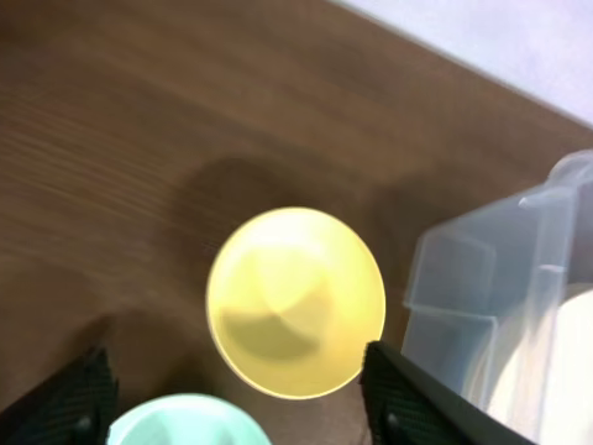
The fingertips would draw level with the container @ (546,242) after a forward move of 111 mm.
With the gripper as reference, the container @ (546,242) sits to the right.
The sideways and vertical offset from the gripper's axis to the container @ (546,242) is 159 mm to the right and 28 mm down.
